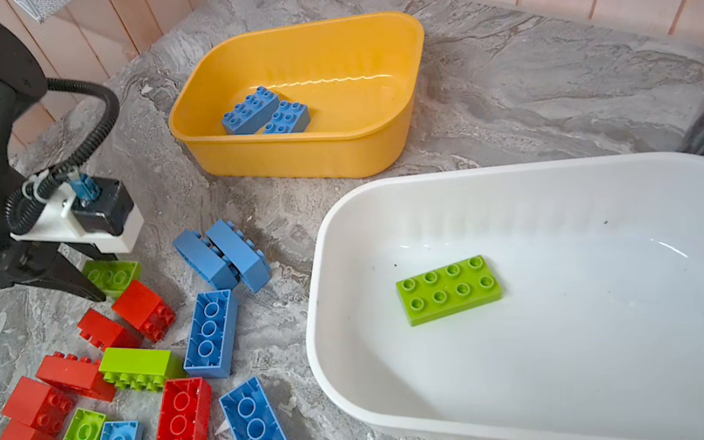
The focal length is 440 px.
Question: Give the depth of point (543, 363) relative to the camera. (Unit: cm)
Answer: 30.9 cm

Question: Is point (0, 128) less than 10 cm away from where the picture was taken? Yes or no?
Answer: no

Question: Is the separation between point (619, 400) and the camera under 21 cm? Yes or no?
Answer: no

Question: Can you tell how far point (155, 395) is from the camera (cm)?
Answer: 32.9 cm

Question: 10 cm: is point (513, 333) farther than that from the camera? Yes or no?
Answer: yes

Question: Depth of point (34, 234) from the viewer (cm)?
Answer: 27.9 cm

